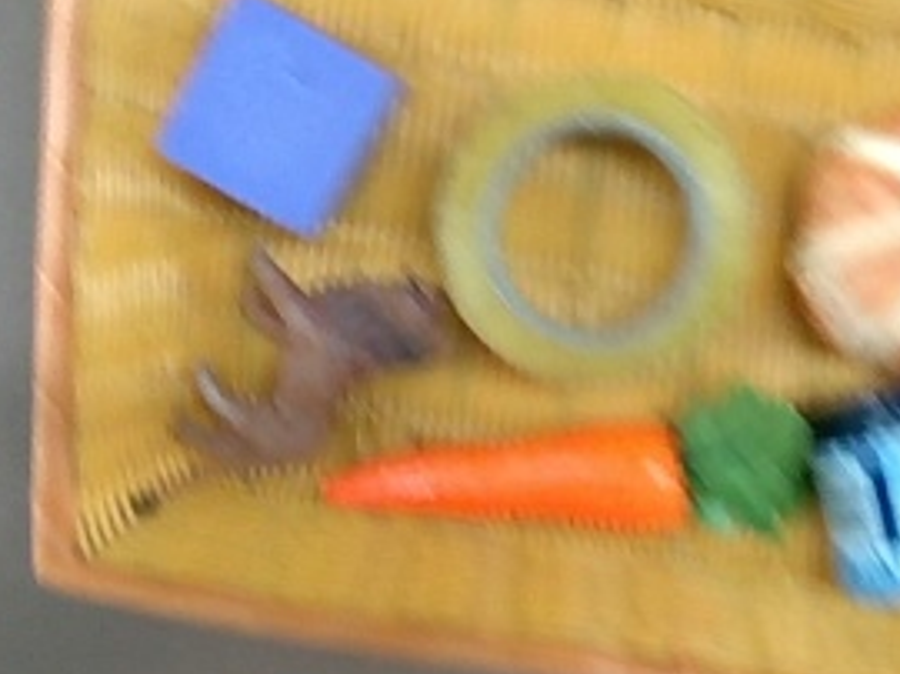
Operator: Which direction of camera yaw, right or left, would take the tape farther from the middle of the image?
A. left B. right
Robot: A. left
Operator: Which side edge of the image, left or right, would the tape reach if pushed sideways along the longest route out?
A. right B. left
Robot: B. left
